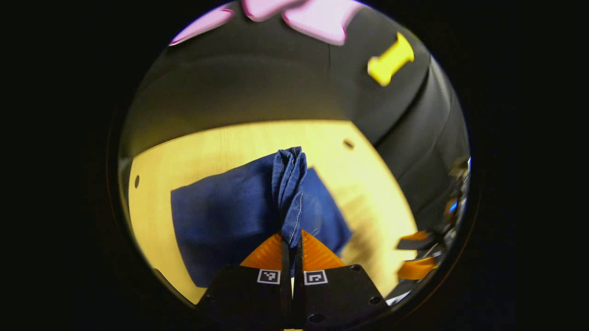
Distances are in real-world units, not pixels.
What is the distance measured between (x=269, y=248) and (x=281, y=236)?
0.067ft

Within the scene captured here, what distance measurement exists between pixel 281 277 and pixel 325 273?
2.4 cm

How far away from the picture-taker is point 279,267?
70 mm

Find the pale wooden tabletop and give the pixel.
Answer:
(202, 151)

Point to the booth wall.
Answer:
(257, 87)

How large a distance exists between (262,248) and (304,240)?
3.8cm

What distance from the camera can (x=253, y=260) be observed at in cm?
7.6

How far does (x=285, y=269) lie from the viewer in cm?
6.8

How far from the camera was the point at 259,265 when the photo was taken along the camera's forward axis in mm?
72

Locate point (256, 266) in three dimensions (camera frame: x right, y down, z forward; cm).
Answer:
(-2.3, 7.0, 6.9)

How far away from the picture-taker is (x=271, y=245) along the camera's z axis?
0.325ft

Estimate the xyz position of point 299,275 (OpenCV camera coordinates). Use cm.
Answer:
(0.3, 7.1, 6.3)

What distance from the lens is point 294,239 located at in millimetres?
109

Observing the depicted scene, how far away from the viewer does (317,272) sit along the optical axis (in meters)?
0.06

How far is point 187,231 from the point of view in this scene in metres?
0.13
